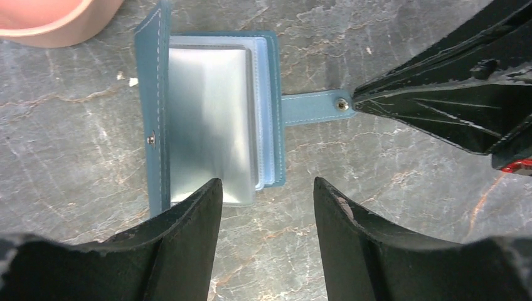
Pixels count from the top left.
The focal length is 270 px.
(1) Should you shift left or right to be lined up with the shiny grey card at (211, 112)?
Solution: left
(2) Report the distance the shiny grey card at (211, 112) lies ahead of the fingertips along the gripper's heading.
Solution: about 3.3 cm
